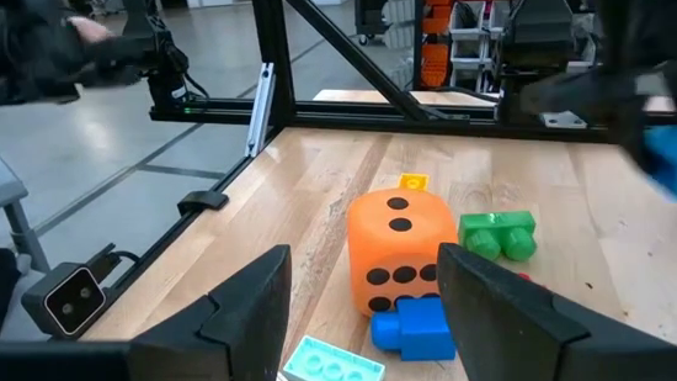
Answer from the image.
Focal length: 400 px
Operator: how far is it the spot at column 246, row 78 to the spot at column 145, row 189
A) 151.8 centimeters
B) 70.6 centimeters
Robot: A)
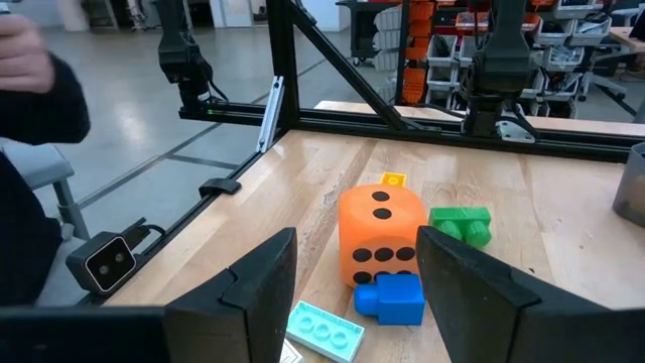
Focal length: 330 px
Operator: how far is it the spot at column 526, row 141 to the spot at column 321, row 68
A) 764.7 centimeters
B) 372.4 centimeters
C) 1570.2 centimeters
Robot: B)
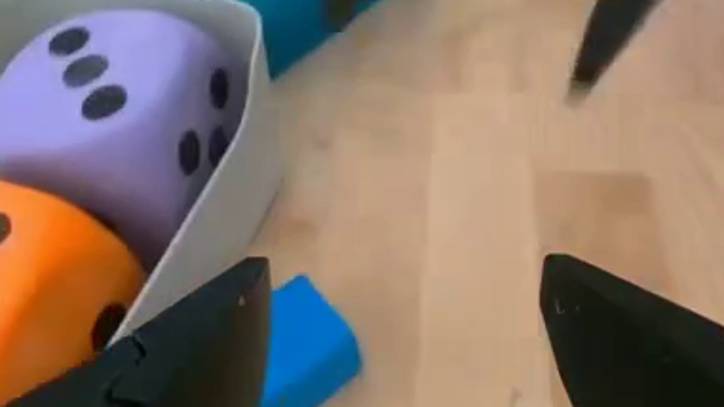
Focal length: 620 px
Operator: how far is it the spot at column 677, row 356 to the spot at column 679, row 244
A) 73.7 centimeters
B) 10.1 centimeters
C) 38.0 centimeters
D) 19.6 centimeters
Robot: D)
